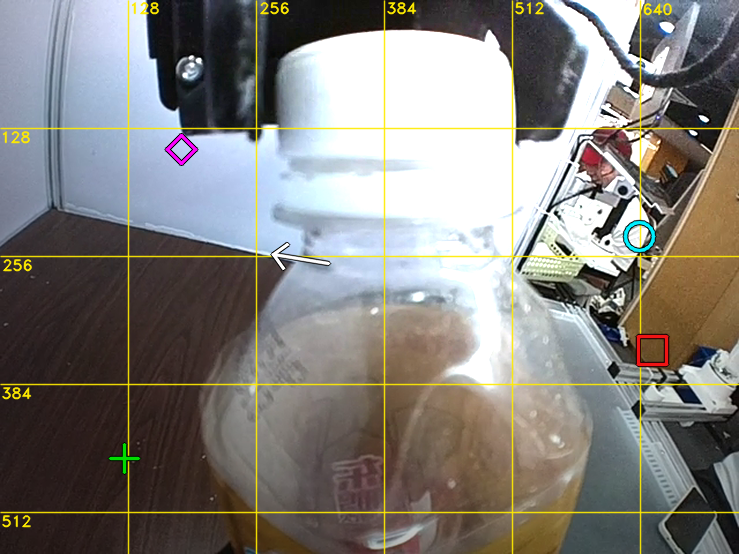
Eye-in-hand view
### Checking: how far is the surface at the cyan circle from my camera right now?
47.8 in.

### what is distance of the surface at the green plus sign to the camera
The camera is 12.2 in from the surface at the green plus sign.

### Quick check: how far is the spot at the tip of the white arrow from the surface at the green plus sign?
Estimated: 18.9 in.

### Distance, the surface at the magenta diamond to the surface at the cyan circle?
I'd say 57.2 in.

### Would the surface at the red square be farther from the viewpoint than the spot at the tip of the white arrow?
yes

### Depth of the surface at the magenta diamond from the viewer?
Estimated at 24.5 in.

